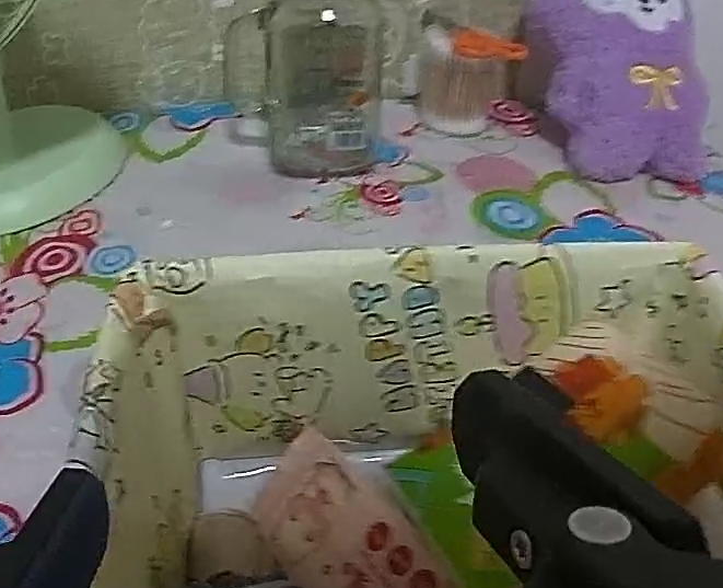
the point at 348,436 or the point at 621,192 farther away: point at 621,192
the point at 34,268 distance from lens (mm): 356
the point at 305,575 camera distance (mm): 190
